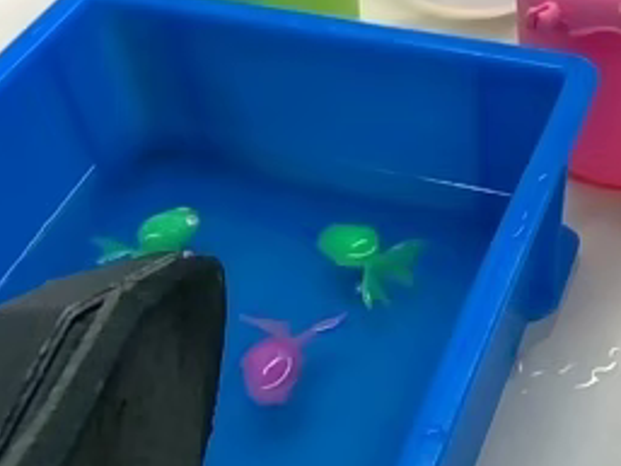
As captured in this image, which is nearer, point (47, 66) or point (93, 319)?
point (93, 319)

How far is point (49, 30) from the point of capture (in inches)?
13.51

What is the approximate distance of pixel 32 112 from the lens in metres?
0.340

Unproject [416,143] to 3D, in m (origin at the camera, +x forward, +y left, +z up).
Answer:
(0.328, -0.037, 0.030)

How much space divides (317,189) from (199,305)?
10.57 inches

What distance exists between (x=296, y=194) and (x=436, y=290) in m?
0.071

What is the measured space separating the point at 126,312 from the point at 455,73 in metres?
0.246

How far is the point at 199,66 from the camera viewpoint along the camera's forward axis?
0.355 m

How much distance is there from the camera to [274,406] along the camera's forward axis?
0.955ft

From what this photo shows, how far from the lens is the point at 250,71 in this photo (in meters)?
0.345

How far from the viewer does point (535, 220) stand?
24.8 centimetres

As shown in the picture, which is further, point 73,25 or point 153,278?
point 73,25

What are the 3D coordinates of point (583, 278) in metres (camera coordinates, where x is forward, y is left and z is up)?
(0.327, -0.096, -0.016)

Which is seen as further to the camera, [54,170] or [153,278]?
[54,170]

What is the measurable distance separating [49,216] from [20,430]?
0.299m

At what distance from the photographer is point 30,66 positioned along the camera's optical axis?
33.6 centimetres

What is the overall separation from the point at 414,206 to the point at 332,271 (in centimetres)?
4.0

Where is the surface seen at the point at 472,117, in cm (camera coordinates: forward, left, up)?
(31.3, -5.3, 3.8)

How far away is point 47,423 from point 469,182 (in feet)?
0.902

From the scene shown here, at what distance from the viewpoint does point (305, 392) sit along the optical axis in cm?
29.4

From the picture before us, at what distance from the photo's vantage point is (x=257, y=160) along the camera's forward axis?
0.369m
